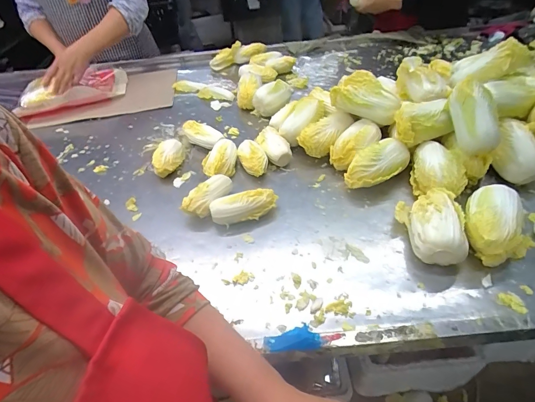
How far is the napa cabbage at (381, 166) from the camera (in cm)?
66.5
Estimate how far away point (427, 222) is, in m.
0.52
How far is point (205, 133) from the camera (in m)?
0.80
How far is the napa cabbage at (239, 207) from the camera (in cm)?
62.2
